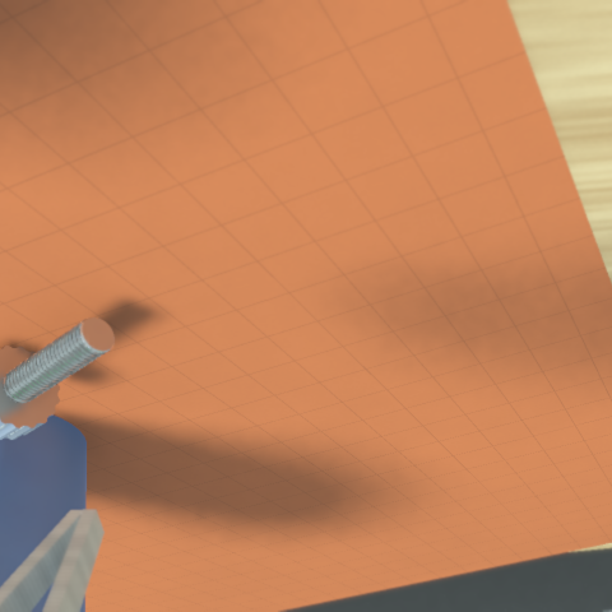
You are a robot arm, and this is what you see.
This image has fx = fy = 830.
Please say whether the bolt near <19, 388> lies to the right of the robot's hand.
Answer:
No
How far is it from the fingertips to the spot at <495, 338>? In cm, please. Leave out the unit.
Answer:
8.9
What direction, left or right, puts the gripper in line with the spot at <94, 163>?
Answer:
left
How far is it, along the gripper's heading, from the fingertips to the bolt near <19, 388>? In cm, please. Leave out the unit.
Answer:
5.3
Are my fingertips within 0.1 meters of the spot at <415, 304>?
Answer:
Yes
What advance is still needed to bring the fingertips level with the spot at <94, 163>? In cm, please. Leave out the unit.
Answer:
5.1
